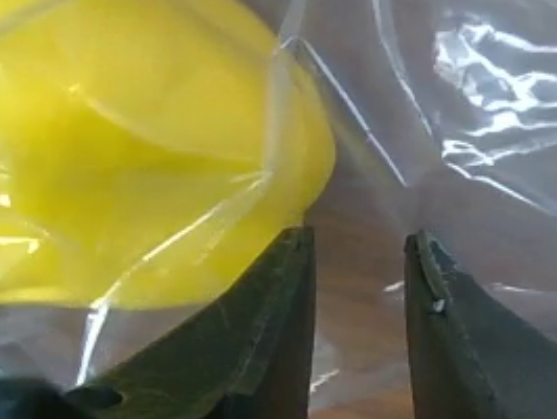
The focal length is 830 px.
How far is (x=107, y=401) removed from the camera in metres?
0.07

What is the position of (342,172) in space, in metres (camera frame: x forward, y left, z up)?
(0.202, -0.016, 0.009)

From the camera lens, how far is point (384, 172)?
20.0 centimetres

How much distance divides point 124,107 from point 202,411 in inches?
3.75

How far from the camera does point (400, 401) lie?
23.5 cm

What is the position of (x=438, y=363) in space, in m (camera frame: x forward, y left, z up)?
(0.101, -0.020, -0.019)

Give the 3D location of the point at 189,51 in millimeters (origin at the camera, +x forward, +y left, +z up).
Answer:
(160, 17, 31)

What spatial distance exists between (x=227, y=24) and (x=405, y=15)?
46mm

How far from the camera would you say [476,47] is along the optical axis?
0.632 feet

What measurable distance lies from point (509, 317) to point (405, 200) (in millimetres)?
109

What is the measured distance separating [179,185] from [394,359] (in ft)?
0.32

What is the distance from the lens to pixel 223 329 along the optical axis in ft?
0.32

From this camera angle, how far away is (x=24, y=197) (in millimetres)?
160

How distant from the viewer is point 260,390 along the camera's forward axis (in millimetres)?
83

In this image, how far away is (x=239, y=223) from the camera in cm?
16.3

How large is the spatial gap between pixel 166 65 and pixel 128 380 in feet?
0.29

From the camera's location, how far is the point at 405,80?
0.19 meters

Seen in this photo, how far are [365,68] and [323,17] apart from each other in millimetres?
15
